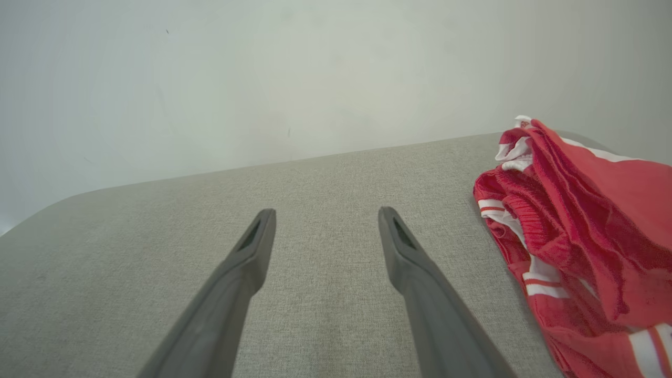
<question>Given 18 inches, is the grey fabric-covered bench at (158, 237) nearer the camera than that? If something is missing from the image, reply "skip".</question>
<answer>Yes.</answer>
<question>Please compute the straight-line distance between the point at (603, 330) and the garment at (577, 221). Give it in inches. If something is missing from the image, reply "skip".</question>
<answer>2.4 inches.</answer>
